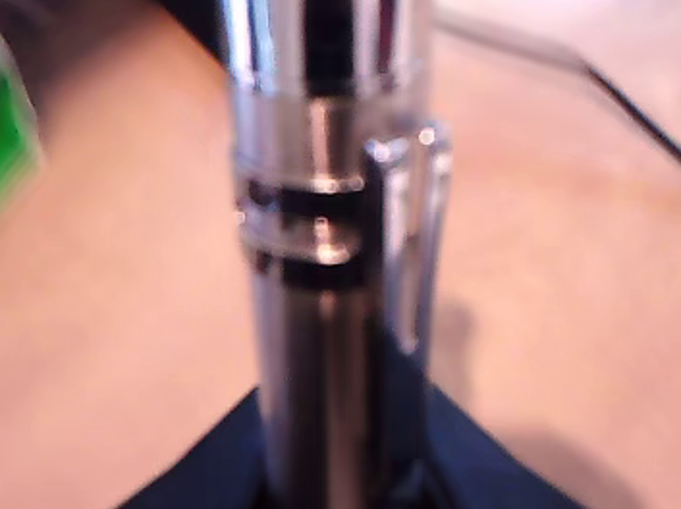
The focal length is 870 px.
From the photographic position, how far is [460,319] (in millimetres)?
303

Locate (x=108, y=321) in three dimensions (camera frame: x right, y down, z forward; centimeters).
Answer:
(-9.1, 2.6, 34.2)

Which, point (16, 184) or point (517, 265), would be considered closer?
point (517, 265)

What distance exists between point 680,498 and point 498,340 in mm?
71

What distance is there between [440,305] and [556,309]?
39 mm

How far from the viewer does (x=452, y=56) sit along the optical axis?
1.183 feet

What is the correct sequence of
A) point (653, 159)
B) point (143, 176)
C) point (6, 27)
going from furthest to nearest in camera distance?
1. point (6, 27)
2. point (143, 176)
3. point (653, 159)

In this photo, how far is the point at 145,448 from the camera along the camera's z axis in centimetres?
31.2

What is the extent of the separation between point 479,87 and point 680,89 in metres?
0.074

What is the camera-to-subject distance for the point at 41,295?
35.8 cm

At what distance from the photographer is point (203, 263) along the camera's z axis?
344mm

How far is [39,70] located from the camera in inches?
16.83

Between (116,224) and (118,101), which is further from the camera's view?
(118,101)

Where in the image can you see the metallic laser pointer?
(323, 8)

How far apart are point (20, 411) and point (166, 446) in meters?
0.065

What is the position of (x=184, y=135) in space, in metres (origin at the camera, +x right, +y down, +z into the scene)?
(-0.069, -0.052, 0.379)

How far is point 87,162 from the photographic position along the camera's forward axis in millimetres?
387

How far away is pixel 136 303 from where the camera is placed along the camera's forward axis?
34.3 centimetres
